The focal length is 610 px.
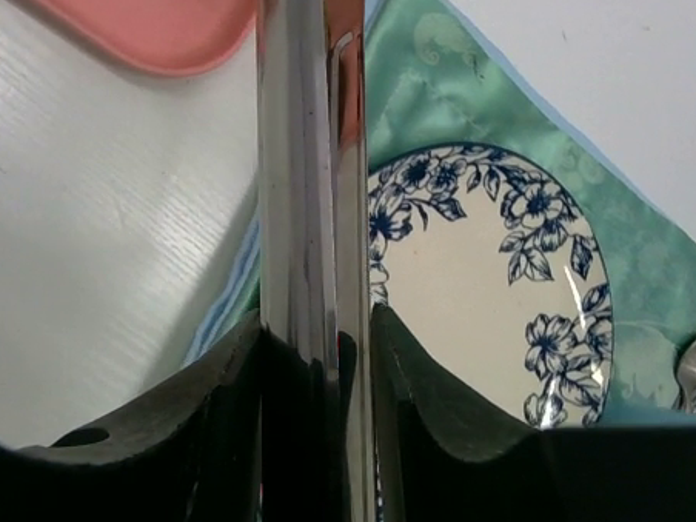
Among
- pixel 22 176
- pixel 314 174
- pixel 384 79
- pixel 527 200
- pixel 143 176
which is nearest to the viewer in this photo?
pixel 314 174

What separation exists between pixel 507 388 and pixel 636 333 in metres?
0.113

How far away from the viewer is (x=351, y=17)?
0.132m

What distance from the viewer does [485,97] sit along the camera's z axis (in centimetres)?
28.3

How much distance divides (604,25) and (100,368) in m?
0.316

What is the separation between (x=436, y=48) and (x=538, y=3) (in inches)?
3.67

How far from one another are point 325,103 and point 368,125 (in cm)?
13.3

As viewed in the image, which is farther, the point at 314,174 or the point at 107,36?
the point at 107,36

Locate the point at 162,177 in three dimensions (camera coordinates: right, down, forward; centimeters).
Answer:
(-7.0, -3.1, 22.7)

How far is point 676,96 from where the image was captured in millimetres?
382

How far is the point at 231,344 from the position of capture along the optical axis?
11.6 centimetres

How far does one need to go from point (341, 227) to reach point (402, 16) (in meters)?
0.156

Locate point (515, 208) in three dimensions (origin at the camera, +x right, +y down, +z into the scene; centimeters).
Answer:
(8.3, -2.6, 30.1)

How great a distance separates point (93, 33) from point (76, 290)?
9.0 centimetres

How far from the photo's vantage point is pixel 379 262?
0.270 metres

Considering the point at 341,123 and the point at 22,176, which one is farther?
the point at 22,176

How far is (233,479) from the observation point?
9.1 centimetres

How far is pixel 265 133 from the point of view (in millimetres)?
124

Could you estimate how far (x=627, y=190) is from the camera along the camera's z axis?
1.148 ft

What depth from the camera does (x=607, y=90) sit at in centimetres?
34.8

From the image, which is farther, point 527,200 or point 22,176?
point 527,200

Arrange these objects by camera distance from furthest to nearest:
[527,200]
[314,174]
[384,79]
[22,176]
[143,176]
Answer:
[527,200]
[384,79]
[143,176]
[22,176]
[314,174]

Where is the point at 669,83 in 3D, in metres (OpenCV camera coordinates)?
(0.201, -0.111, 0.377)
